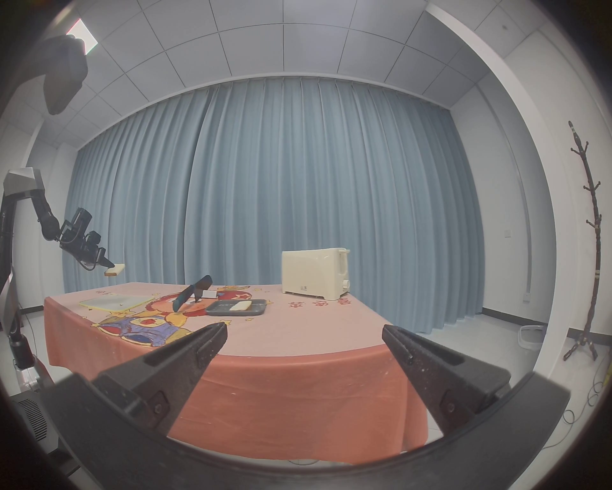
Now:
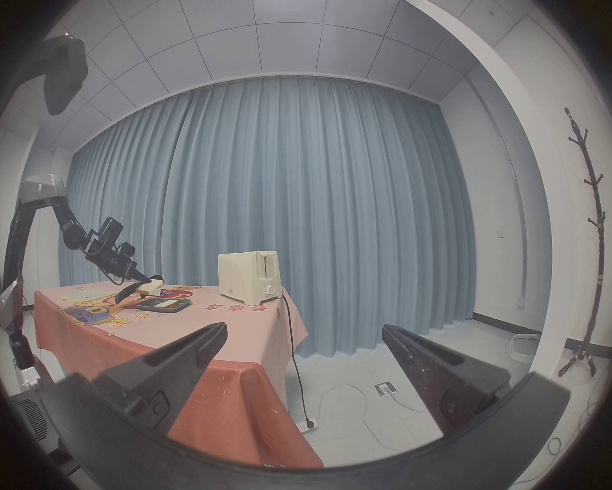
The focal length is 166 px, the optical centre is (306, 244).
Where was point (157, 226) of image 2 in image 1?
[179, 224]
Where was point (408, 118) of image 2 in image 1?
[423, 123]
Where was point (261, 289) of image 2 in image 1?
[340, 284]
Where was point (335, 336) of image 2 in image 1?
hidden
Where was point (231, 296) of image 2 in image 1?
[303, 292]
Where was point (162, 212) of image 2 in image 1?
[184, 210]
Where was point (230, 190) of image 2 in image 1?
[259, 189]
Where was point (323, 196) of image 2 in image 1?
[351, 197]
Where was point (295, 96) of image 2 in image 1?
[319, 98]
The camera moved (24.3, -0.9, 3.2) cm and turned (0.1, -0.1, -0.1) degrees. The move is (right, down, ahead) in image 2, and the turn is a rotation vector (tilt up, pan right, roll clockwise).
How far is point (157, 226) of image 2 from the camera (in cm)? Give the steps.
Same point in image 1: (179, 224)
Lens distortion: too large to triangulate
Depth ≈ 117.4 cm
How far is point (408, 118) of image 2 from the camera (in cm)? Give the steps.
Same point in image 1: (423, 123)
Lens distortion: too large to triangulate
Depth ≈ 139.6 cm
